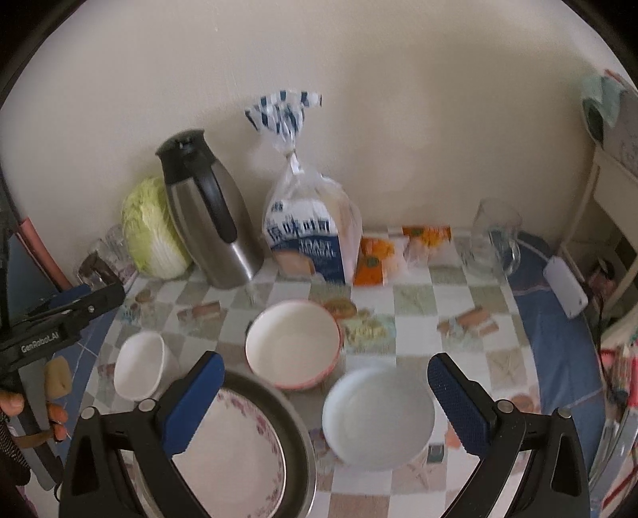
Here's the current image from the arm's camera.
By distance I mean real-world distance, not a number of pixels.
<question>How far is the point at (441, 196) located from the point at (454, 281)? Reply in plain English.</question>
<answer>Close to 0.168 metres.</answer>
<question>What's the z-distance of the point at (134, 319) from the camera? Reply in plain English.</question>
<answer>0.399 metres.</answer>
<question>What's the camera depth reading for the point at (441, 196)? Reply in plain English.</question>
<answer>0.418 metres or so.</answer>
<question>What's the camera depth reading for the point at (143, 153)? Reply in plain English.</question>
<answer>The camera is 0.418 metres from the point at (143, 153).</answer>
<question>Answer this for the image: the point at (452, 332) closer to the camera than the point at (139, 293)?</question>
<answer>yes</answer>
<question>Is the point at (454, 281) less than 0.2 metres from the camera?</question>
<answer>no</answer>
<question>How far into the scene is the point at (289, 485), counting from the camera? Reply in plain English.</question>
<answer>0.152 metres.</answer>
